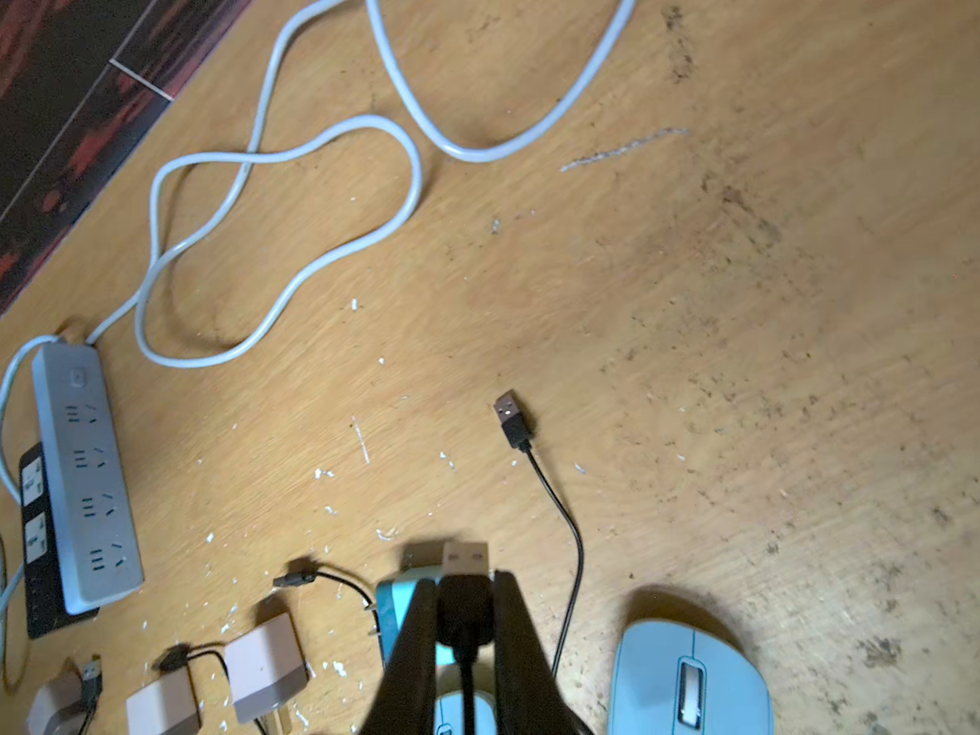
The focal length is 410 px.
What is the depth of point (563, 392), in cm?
22.0
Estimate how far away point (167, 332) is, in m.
0.374
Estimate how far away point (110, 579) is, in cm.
32.9
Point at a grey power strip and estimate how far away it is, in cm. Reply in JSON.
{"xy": [83, 468], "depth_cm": 35.6}
